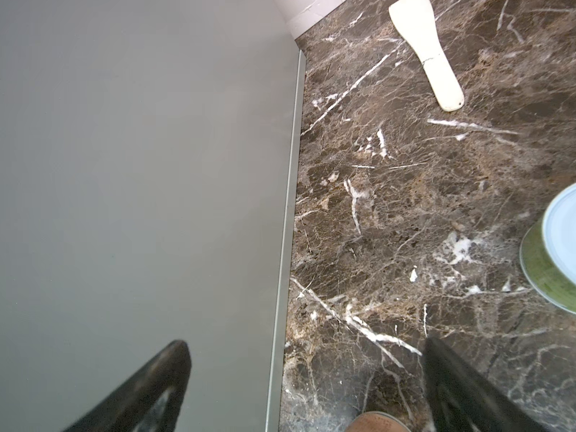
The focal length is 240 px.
Please tell me the depth of pixel (490, 267) as seen from the camera. The camera is 196 millimeters from pixel (490, 267).
Please tell me the depth of pixel (269, 349) as seen from the camera. The camera is 259 millimeters from pixel (269, 349).
Please tell me the depth of pixel (342, 181) as seen from the camera. The camera is 305 millimeters from pixel (342, 181).
Please tell me the depth of pixel (139, 111) as seen from the camera. The camera is 176 millimeters from pixel (139, 111).
Please tell me the depth of pixel (466, 201) as seen from the camera. The camera is 221 millimeters from pixel (466, 201).
Please tell me the depth of pixel (210, 412) as seen from the camera. The camera is 193 millimeters from pixel (210, 412).
Roughly how far is pixel (269, 349) from pixel (245, 93) in the actual scene? Best guess: 266 millimeters.
